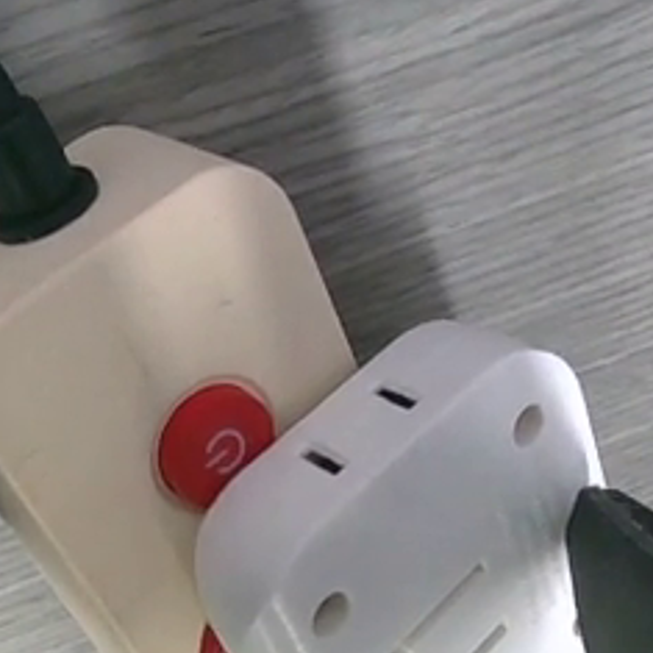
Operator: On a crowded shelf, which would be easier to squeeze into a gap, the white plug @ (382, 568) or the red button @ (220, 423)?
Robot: the red button
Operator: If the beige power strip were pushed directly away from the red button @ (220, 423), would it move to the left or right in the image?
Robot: left
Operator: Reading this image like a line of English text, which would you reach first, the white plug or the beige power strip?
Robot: the beige power strip
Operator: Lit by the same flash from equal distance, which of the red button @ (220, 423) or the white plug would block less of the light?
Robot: the red button
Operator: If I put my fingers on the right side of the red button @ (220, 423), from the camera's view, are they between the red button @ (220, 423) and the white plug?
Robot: yes
